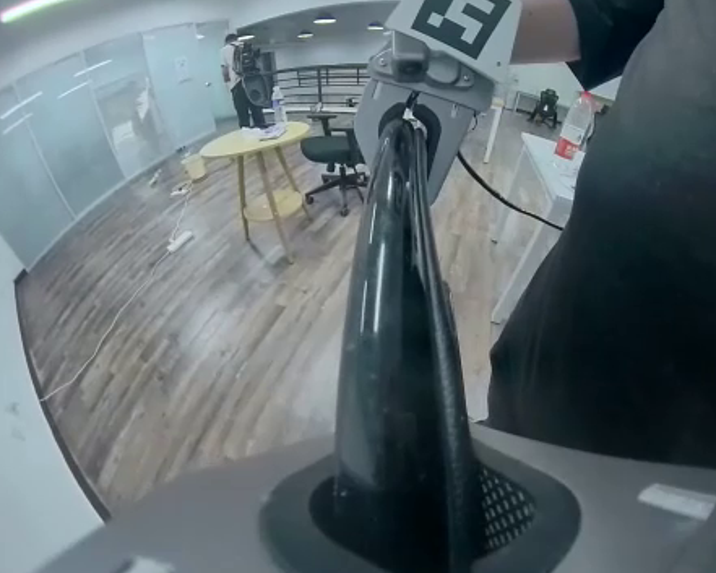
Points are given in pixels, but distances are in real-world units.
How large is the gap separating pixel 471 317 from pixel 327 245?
1.024m

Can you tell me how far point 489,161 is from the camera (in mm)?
2683

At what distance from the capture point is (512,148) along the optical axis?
3.160 m

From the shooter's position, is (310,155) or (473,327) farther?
(310,155)

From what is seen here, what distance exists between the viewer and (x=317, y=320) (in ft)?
4.125

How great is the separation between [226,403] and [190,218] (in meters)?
1.818

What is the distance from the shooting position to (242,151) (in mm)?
1050

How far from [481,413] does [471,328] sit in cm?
43.3

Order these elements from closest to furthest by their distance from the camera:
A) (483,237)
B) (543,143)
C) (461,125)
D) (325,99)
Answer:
(461,125)
(543,143)
(483,237)
(325,99)

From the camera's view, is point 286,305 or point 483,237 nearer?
point 286,305

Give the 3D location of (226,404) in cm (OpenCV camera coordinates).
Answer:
(-59.7, 50.5, 98.9)

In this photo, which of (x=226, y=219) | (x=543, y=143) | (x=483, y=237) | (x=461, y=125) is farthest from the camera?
(x=226, y=219)

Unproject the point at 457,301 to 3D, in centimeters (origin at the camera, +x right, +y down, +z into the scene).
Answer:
(54.1, 7.8, 126.7)

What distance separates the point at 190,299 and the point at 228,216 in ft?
2.926

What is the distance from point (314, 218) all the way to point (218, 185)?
143.8 cm

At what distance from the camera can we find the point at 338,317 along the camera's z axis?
4.131 feet

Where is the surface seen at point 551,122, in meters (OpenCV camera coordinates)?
(4.402, -4.144, 4.170)

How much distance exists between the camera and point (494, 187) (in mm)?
2175

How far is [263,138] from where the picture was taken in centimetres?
112.2

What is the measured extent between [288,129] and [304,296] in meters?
0.927

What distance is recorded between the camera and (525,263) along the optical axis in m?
0.819

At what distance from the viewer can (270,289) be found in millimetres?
1423

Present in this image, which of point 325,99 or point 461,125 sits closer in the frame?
point 461,125
